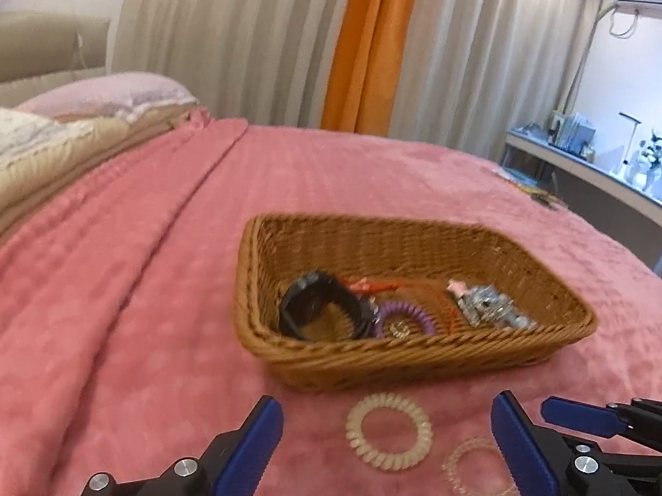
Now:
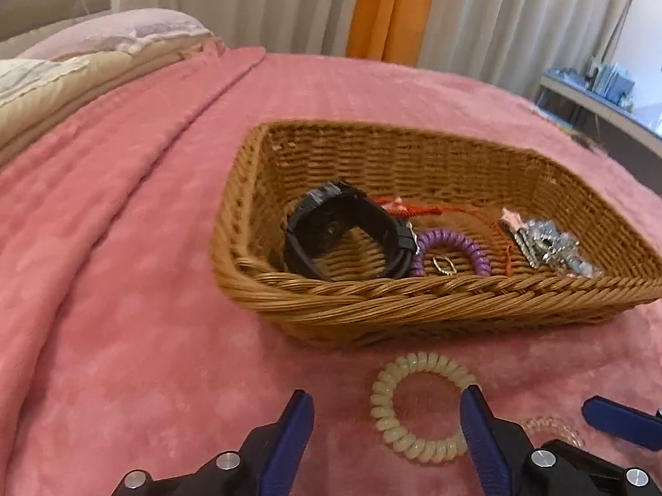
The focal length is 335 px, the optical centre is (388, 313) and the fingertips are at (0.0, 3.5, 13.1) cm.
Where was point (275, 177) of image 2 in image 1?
[268, 261]
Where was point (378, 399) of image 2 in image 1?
[351, 425]
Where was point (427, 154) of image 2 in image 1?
[387, 238]
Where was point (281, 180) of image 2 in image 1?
[271, 264]
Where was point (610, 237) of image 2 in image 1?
[544, 293]
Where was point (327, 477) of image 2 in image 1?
[316, 482]
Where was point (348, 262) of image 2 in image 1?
[326, 329]
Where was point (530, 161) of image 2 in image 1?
[476, 234]
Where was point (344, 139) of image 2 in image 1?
[320, 229]
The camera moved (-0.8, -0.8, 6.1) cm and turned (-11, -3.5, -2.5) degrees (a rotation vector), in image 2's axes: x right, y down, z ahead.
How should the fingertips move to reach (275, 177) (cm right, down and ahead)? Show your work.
Same point in image 1: (268, 261)
Lens distortion: too large to triangulate
Depth by eye ≈ 20.5 cm
Right of the camera ≈ -7.7 cm
Down from the camera ≈ -9.3 cm
From the fingertips = (right, down, depth) - fingertips = (-7.7, -9.3, 20.5) - (0.0, 3.5, 13.1) = (-7.7, -12.8, 7.4) cm
Is that point where the fingertips would close? no
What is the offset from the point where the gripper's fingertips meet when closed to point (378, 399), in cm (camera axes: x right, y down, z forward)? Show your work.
Same point in image 1: (351, 425)
Lens distortion: too large to triangulate
Depth by eye ≈ 14.2 cm
Right of the camera = (x - centre x) · depth / focal length = (378 - 388) · 14.2 / 335 = -0.4 cm
Down from the camera = (y - centre y) · depth / focal length = (399 - 313) · 14.2 / 335 = 3.6 cm
From the fingertips = (right, down, depth) - fingertips = (-0.4, 3.6, 14.2) - (0.0, 3.5, 13.1) = (-0.4, 0.1, 1.1) cm
Is that point where the fingertips would close? maybe
